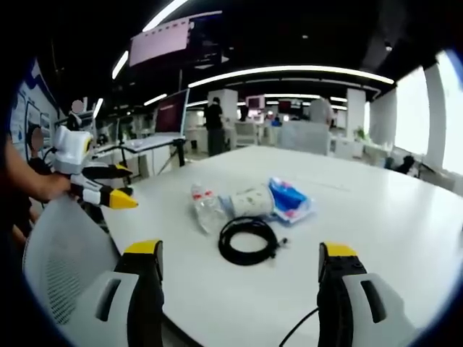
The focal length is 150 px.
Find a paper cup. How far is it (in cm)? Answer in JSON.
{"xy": [255, 202], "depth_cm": 30.5}
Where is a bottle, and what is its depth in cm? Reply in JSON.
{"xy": [213, 218], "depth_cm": 30.7}
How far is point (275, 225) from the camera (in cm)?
31.8
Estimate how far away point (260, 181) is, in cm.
55.6
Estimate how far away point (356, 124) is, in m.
3.856
